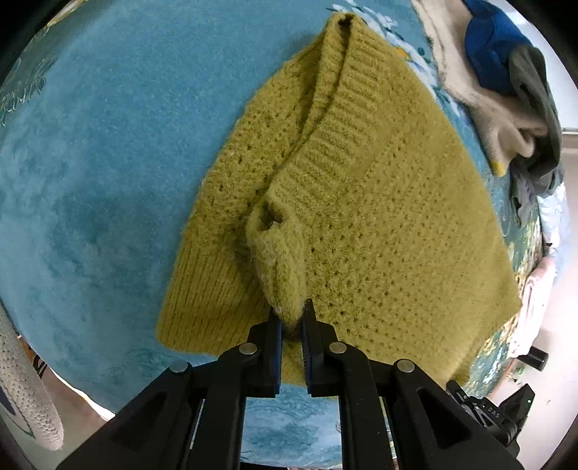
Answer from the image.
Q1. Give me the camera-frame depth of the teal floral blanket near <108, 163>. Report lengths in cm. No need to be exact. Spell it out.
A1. Ten centimetres

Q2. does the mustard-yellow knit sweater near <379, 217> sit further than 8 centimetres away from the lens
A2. Yes

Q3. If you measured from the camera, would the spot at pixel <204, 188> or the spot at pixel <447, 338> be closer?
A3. The spot at pixel <204, 188>

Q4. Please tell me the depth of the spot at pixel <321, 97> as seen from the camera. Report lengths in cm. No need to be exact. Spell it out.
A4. Twelve centimetres

